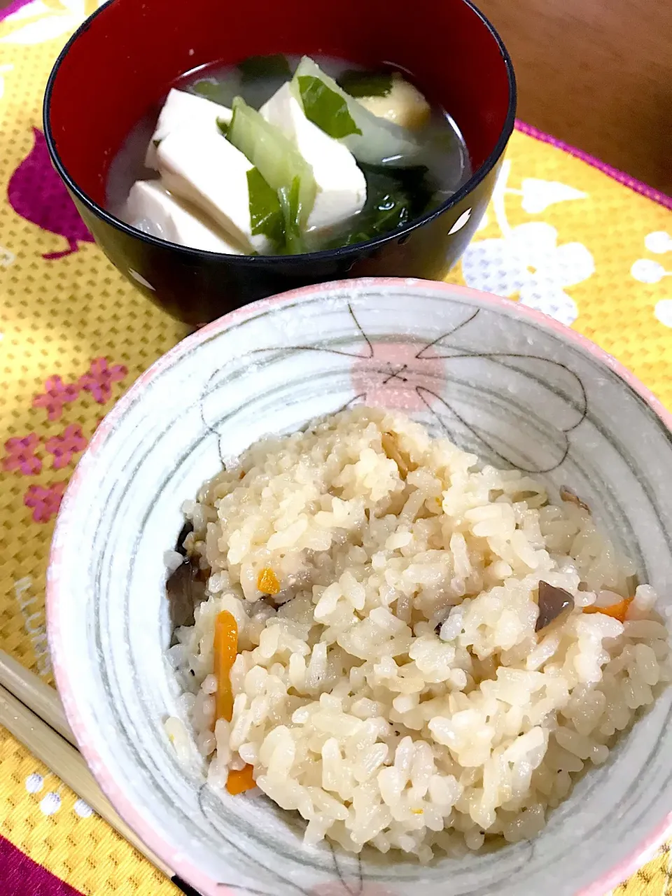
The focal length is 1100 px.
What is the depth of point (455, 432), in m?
0.226
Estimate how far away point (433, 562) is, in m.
0.201
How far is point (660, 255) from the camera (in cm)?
26.3
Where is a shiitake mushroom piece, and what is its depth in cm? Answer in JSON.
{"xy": [552, 604], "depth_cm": 19.4}
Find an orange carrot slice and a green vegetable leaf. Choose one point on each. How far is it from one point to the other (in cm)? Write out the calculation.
Orange carrot slice: at (225, 662), depth: about 19.5 cm
Green vegetable leaf: at (272, 155), depth: about 22.8 cm
Gap across the image: about 9.9 cm
Depth gap = 22.8 - 19.5 = 3.3 cm
Distance = sqrt(gap across the image^2 + depth gap^2) = sqrt(9.9^2 + 3.3^2) = 10.4 cm
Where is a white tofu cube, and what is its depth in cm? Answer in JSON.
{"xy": [323, 162], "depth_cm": 23.0}
